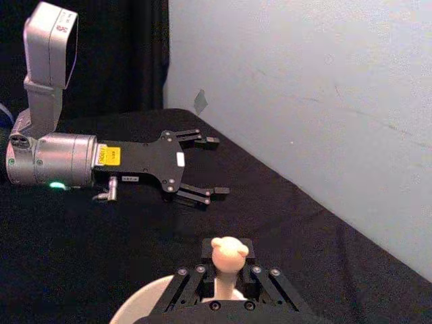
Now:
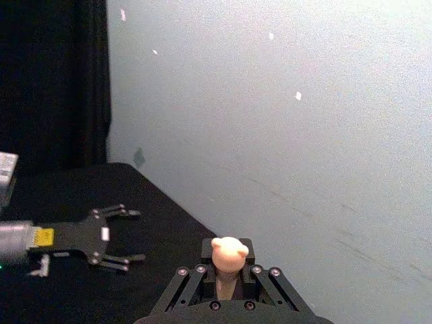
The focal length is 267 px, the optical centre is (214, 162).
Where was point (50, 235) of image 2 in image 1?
[117, 155]
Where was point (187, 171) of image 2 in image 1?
[261, 110]
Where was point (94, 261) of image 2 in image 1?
[170, 189]
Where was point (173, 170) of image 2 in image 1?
[241, 111]
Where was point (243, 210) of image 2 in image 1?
[337, 152]
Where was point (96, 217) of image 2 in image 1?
[169, 139]
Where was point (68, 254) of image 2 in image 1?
[138, 180]
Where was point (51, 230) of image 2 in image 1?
[118, 149]
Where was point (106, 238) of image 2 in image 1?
[182, 165]
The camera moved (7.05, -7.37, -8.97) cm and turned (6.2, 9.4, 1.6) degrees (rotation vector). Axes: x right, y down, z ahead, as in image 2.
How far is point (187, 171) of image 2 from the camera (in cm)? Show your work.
In image 1: (261, 110)
Lens distortion: small
With the camera's turn undone = (261, 110) rotated by (-6.2, -9.4, -1.6) degrees = (215, 139)
Parallax in y = 139 − 171 = -32 px
Pixels from centre = 139 − 162 = -23 px
Depth = (focal length × move down − pixels from centre × move ahead) / parallax = (267 × (-7.37) − (-23) × (-8.97)) / (-32) = (-1967.79 − 206.31) / (-32) = -2174.1 / (-32) = 67.9 cm
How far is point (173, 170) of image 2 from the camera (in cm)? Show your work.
In image 1: (241, 111)
Lens distortion: small
With the camera's turn undone = (241, 111) rotated by (-6.2, -9.4, -1.6) degrees = (196, 140)
Parallax in y = 140 − 170 = -30 px
Pixels from centre = 140 − 162 = -22 px
Depth = (focal length × move down − pixels from centre × move ahead) / parallax = (267 × (-7.37) − (-22) × (-8.97)) / (-30) = (-1967.79 − 197.34) / (-30) = -2165.13 / (-30) = 72.2 cm
